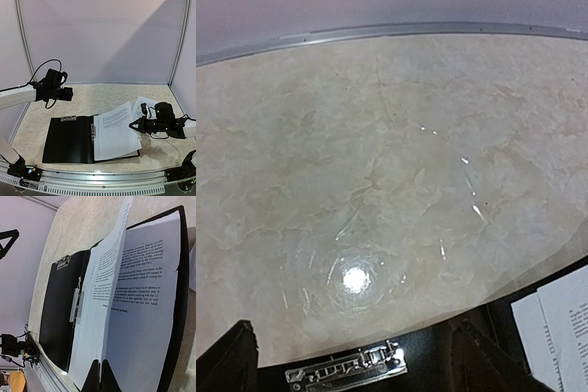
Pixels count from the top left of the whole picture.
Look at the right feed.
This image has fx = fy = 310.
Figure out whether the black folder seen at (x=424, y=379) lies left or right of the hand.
right
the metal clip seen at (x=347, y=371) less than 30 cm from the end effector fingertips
yes
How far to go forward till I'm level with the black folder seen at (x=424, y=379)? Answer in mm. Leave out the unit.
67
